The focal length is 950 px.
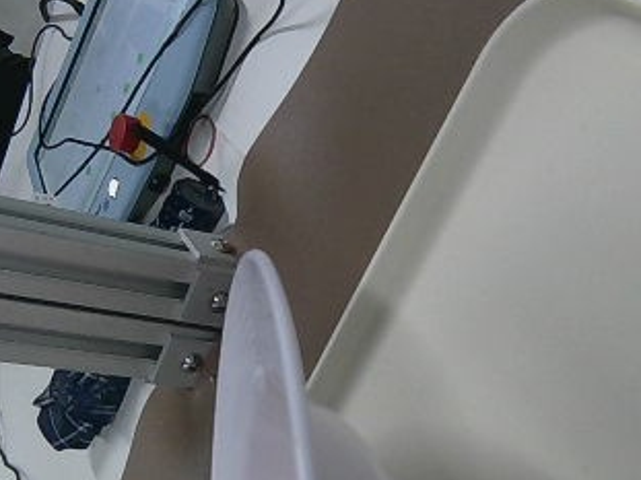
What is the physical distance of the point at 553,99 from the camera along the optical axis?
0.30 metres

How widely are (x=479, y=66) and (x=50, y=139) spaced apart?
2.163 feet

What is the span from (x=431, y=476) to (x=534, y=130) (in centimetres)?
11.4

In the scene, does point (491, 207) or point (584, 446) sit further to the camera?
point (491, 207)

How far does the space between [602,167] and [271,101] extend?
1.261ft

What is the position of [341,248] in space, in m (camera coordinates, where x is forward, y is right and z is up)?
(0.366, 0.008, -0.003)

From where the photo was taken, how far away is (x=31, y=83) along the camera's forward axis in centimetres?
105.0

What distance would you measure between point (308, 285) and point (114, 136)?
377mm

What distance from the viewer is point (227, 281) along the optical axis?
415mm

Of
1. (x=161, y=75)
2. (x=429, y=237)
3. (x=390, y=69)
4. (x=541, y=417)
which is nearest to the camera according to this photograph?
(x=541, y=417)

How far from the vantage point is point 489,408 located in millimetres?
293

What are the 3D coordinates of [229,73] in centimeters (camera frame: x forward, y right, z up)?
(68.6, -6.5, 11.9)

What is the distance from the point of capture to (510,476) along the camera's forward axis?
281 millimetres

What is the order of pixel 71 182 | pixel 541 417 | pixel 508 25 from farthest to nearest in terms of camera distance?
pixel 71 182 > pixel 508 25 > pixel 541 417

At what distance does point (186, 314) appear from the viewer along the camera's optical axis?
411mm

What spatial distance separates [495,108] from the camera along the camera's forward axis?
310 millimetres

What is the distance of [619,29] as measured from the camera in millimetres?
282

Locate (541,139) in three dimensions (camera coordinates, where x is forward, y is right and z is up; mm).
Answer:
(298, 66, 30)

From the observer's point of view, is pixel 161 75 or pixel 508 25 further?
pixel 161 75

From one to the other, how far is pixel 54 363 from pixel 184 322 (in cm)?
5.9

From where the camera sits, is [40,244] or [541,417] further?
[40,244]

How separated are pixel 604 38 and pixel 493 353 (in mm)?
98

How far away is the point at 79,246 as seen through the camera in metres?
0.38
